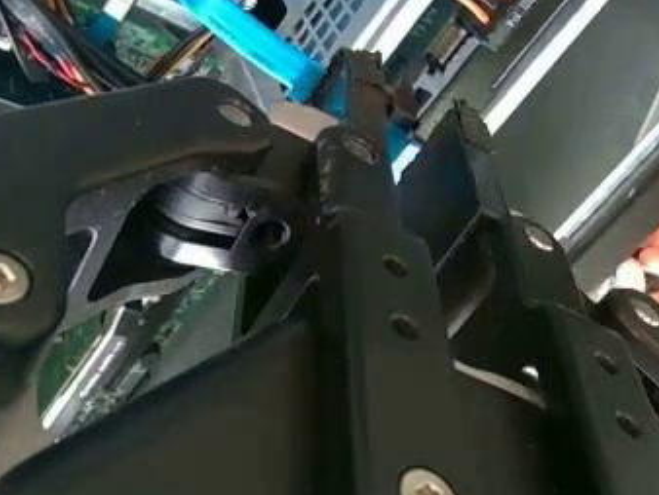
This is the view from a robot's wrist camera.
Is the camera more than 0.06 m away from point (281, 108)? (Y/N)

Y

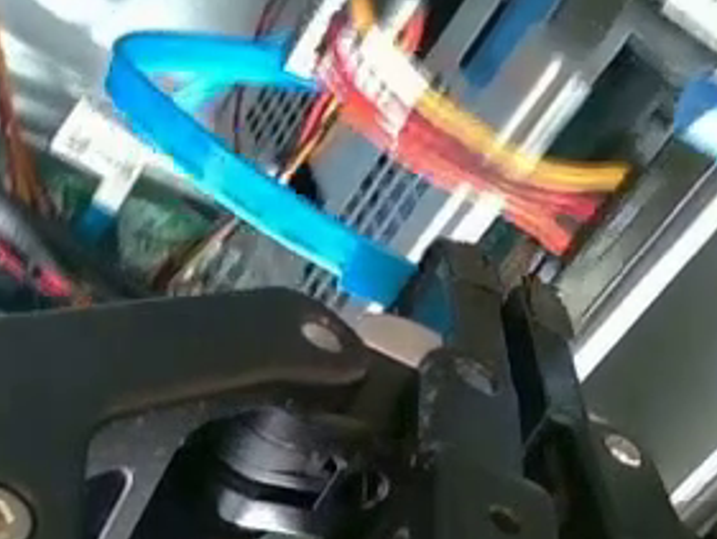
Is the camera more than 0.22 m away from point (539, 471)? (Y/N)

N

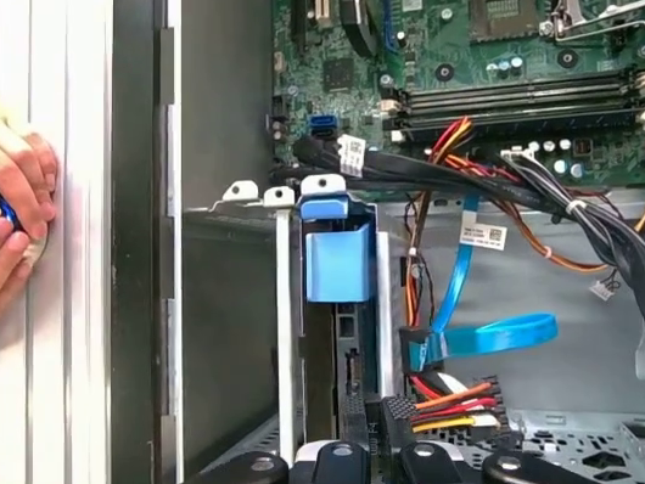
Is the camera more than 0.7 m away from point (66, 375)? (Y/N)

N

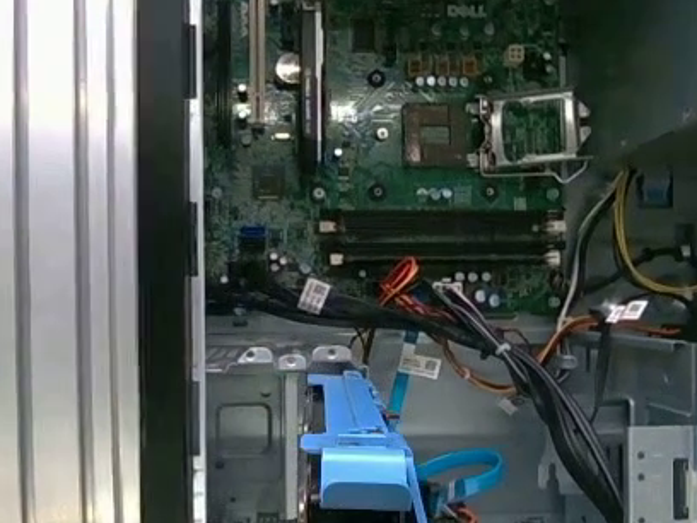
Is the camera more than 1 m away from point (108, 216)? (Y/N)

N

